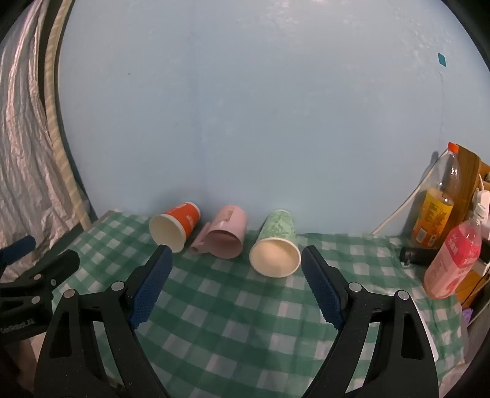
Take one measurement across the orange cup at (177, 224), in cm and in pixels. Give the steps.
Real span ≈ 7.3 cm
Edges: (159, 214), (191, 232)
Span in the image = √((191 - 159)² + (232 - 214)²) = 37 px
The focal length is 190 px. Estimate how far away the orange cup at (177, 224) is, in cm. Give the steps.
Distance = focal length × real span / span in the image = 190 × 7.3 / 37 = 37.5 cm
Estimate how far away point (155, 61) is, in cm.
29.9
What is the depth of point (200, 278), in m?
0.317
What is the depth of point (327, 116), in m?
0.293
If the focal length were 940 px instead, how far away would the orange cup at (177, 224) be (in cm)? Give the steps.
Distance = focal length × real span / span in the image = 940 × 7.3 / 37 = 185.5 cm
